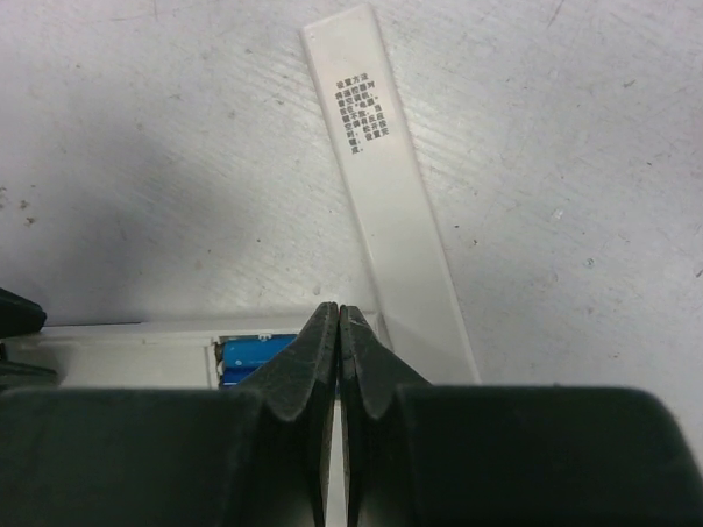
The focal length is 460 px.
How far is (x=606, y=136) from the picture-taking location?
16.2 cm

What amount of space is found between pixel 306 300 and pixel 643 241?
0.414 ft

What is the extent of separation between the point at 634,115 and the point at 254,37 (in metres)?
0.143

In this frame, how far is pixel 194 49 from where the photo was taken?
7.03 inches

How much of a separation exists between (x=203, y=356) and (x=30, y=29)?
0.508 ft

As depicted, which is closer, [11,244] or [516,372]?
[516,372]

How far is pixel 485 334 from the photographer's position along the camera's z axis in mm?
175

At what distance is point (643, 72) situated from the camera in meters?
0.159

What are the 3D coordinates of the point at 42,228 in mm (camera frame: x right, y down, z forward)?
(-134, -15, 195)

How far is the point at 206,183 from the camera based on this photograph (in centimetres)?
18.3

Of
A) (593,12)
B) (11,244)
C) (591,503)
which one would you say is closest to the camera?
(591,503)

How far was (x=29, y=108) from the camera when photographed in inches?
7.48

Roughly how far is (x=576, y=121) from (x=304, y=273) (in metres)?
0.115

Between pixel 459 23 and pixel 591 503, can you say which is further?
pixel 459 23

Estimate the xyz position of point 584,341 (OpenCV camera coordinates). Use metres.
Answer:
(0.087, 0.029, 0.170)

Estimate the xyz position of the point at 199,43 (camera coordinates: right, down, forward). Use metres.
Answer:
(-0.060, -0.087, 0.178)

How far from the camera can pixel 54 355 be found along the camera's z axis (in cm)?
17.8

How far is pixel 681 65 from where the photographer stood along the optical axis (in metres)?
0.157

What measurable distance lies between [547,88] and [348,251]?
93mm

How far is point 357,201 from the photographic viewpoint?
17.4cm

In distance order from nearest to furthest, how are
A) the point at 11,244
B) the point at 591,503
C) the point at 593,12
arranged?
the point at 591,503 < the point at 593,12 < the point at 11,244

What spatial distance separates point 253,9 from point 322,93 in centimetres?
4.4

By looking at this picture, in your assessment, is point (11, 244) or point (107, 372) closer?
point (107, 372)
